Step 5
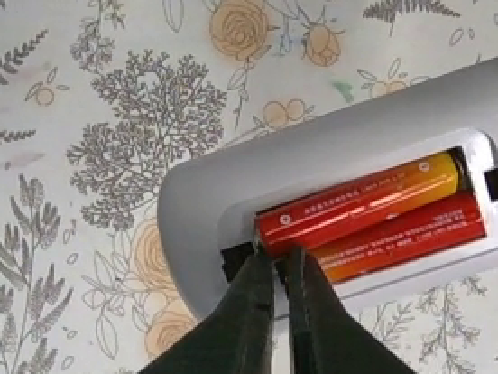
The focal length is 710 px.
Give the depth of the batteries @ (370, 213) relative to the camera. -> 0.146 meters
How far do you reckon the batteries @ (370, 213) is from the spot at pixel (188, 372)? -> 0.070 meters
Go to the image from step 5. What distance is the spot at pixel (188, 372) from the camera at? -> 0.085 meters
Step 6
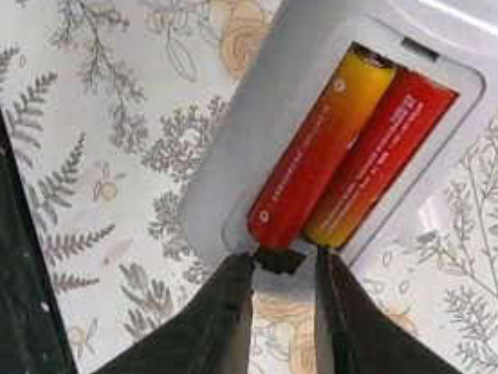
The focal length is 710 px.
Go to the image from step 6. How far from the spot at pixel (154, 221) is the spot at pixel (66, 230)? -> 0.041 meters
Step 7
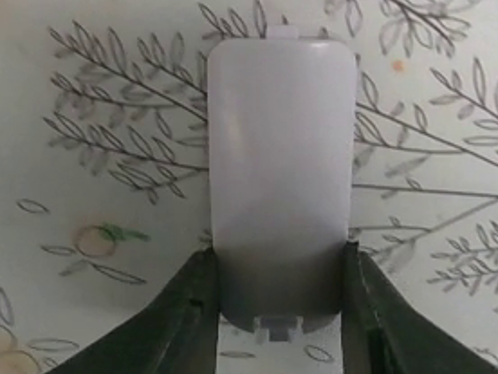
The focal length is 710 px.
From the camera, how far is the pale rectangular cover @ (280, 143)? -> 0.133 meters
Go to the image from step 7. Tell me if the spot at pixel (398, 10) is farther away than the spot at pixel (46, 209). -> no
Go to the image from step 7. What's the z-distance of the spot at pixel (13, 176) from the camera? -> 0.144 meters
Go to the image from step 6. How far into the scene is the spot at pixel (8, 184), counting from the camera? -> 0.332 meters
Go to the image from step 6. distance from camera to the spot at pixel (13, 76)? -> 0.317 meters
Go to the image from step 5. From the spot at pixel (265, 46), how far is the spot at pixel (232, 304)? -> 0.226 meters
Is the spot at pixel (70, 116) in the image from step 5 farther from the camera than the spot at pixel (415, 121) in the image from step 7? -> yes
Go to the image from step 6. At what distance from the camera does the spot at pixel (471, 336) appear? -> 0.325 meters
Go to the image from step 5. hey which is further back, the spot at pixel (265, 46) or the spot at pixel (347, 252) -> the spot at pixel (265, 46)
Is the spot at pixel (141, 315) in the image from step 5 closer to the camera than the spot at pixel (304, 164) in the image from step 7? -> no
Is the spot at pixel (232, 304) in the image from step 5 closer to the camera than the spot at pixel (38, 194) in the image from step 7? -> yes
